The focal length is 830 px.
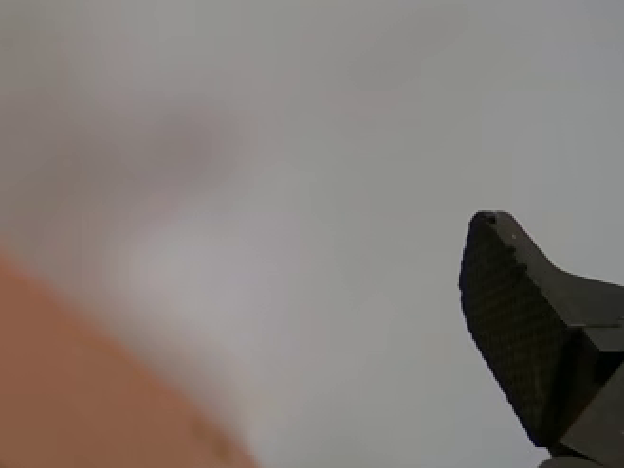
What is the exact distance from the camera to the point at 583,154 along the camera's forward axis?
44.3cm

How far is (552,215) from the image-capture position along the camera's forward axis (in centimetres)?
44.5

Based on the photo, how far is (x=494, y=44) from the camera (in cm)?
42.6

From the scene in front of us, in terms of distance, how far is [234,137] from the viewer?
405 mm

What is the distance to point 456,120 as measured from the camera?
429 mm

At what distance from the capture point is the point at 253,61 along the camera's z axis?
0.403 meters
